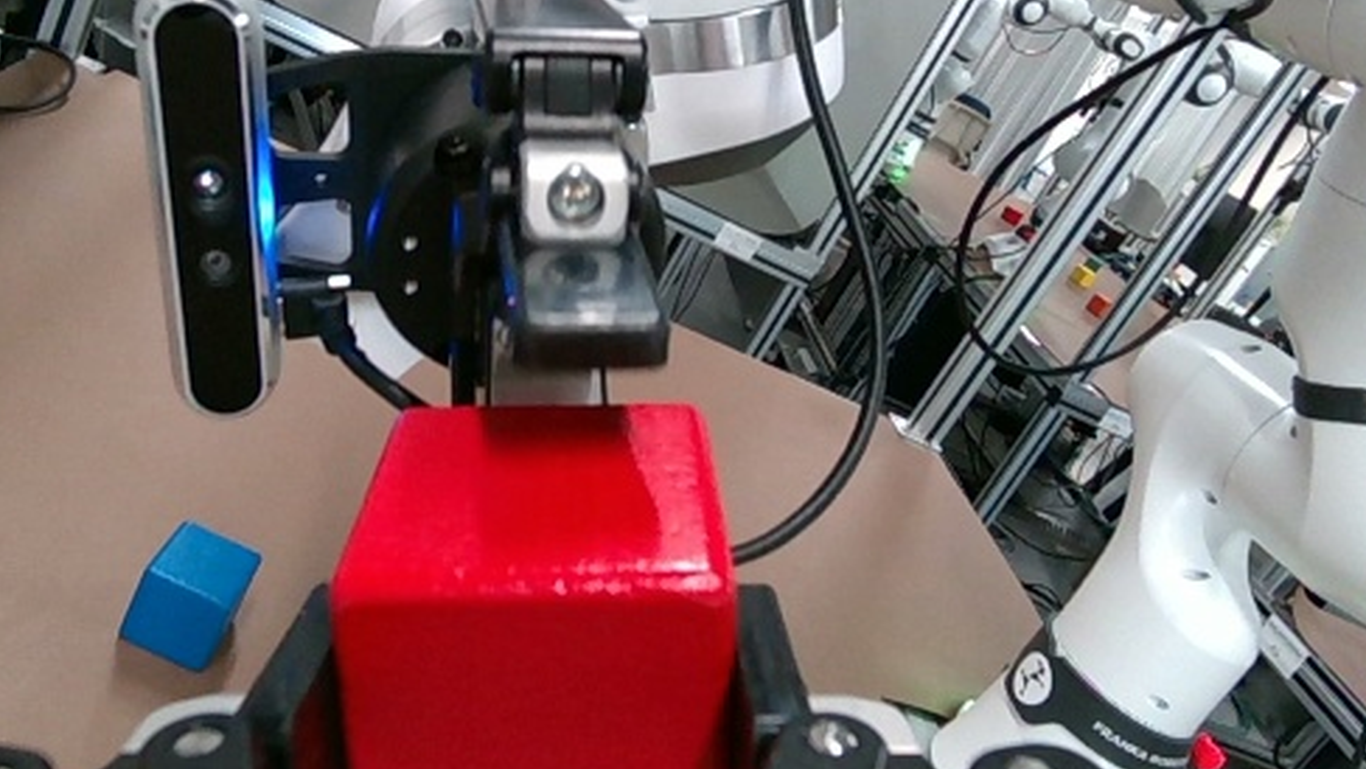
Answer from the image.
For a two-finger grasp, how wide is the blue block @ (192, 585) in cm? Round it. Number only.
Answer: 5
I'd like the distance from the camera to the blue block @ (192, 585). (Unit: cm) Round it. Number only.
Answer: 58
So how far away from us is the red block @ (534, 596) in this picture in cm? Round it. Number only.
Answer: 13
